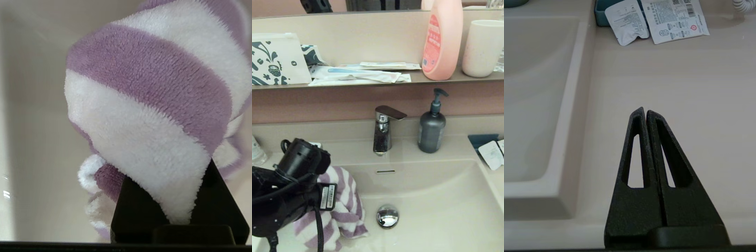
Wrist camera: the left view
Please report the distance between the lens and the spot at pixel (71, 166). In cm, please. Maybe 25.3 cm.
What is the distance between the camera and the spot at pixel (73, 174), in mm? About 254 mm from the camera.
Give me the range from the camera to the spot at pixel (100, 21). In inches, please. About 9.6 in from the camera.
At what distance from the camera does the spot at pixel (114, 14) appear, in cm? Somewhere near 23.8 cm.
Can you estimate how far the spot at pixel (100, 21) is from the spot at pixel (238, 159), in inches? 8.9 in
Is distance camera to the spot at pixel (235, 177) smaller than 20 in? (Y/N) Y.
